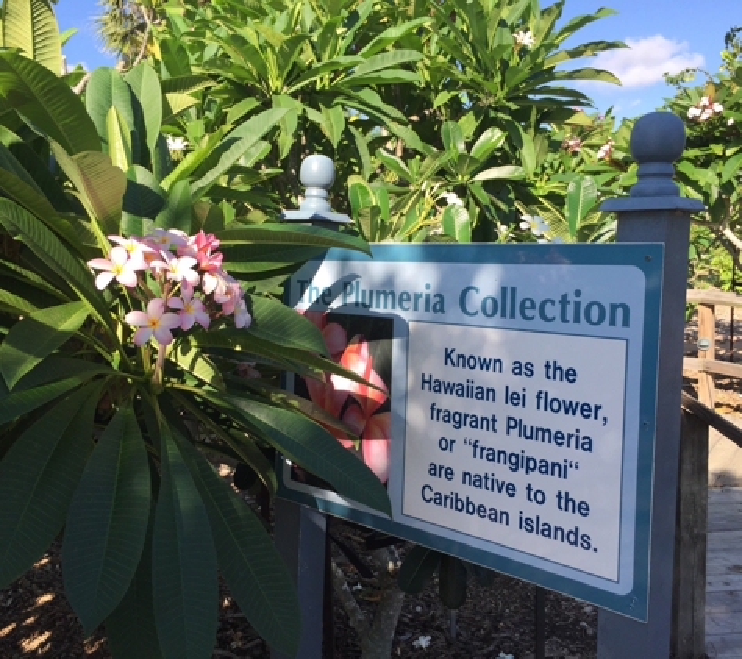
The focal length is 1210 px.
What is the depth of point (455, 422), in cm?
171.2
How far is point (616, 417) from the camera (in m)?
1.523
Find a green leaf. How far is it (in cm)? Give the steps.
Position in the image: (107, 522)
Opposite edges: (86, 633), (128, 405)
Span in the image = sqrt((128 - 86)^2 + (633 - 405)^2) = 232 px
Actual span: about 28.9 cm
Depth = focal length * actual span / span in the image = 1210 * 28.9 / 232 = 150.7 cm
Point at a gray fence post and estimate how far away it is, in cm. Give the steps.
Position in the image: (669, 230)
Opposite edges: (650, 656), (664, 113)
Span in the image = sqrt((664 - 650)^2 + (656 - 113)^2) = 543 px
Actual span: about 68.0 cm
Depth = focal length * actual span / span in the image = 1210 * 68.0 / 543 = 151.5 cm
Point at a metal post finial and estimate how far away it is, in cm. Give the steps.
Position in the image: (655, 167)
Opposite edges: (650, 210), (663, 113)
Span in the image = sqrt((663 - 650)^2 + (210 - 113)^2) = 98 px
Actual span: about 12.4 cm
Depth = focal length * actual span / span in the image = 1210 * 12.4 / 98 = 153.1 cm
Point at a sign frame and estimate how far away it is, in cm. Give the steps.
Position in the image: (641, 409)
Opposite edges: (447, 244), (619, 612)
Span in the image = sqrt((619 - 447)^2 + (612 - 244)^2) = 406 px
Actual span: about 52.7 cm
Depth = focal length * actual span / span in the image = 1210 * 52.7 / 406 = 157.1 cm
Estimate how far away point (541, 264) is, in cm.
161.0
